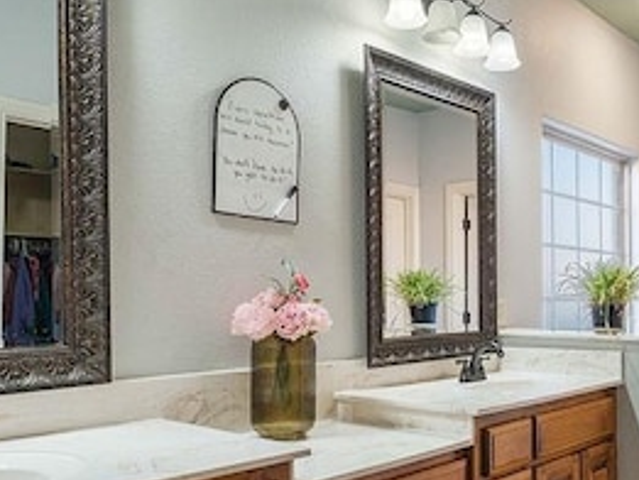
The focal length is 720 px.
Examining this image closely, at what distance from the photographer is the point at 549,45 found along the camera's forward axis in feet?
10.8

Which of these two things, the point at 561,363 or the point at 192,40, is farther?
the point at 561,363

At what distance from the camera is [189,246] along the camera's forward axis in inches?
78.7

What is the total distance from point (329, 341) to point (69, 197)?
88 cm

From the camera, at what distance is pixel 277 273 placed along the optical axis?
217cm

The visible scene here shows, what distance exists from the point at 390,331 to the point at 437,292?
0.29 m

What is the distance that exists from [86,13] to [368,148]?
3.02 ft

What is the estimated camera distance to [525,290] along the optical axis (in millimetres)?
3075

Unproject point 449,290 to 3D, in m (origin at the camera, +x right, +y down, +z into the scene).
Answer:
(0.50, 0.19, 2.67)

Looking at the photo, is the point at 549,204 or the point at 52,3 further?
the point at 549,204

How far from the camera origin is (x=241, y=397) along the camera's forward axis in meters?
2.00

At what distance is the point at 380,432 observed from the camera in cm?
200

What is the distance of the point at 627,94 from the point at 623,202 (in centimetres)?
60

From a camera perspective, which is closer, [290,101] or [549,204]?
[290,101]

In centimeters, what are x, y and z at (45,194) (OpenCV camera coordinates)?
(-59, -9, 177)

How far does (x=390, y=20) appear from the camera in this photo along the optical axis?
2481mm

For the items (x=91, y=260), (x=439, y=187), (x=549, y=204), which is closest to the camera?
(x=91, y=260)

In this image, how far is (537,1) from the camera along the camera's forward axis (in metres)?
3.23

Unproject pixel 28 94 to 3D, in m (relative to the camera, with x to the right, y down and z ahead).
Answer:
(-0.62, -0.31, 1.77)

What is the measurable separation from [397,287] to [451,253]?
0.33 m

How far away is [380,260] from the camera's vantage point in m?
2.41

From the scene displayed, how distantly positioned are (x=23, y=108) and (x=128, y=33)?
34 cm

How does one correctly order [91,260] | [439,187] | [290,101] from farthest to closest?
1. [439,187]
2. [290,101]
3. [91,260]
